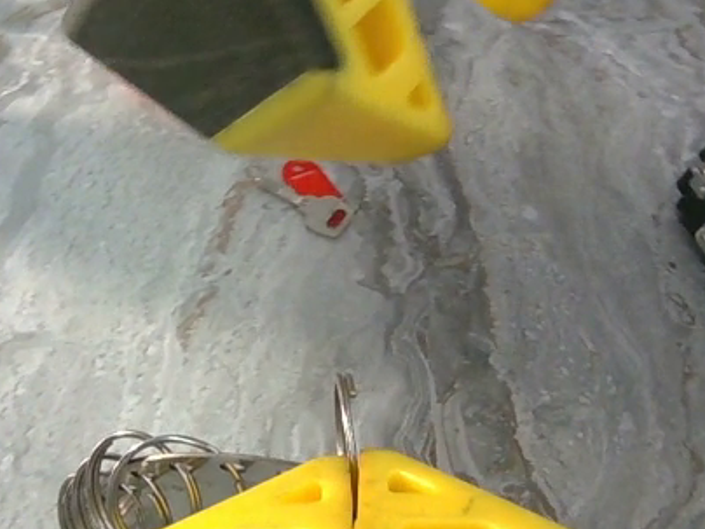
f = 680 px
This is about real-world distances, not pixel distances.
the spot at (625, 487) → the spot at (412, 247) length:
147 mm.
farthest of the spot at (13, 482) and the spot at (290, 163):
The spot at (290, 163).
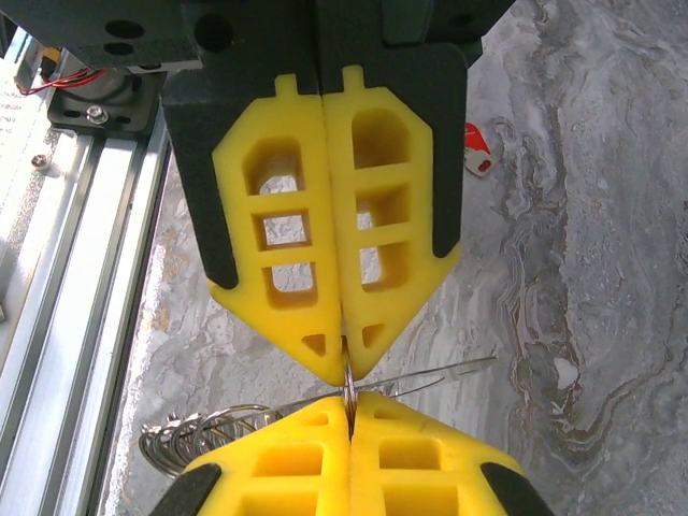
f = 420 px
the spot at (349, 45) → the red key at (482, 151) length:
311 mm.
farthest of the red key at (482, 151) and the spot at (446, 397):
The red key at (482, 151).
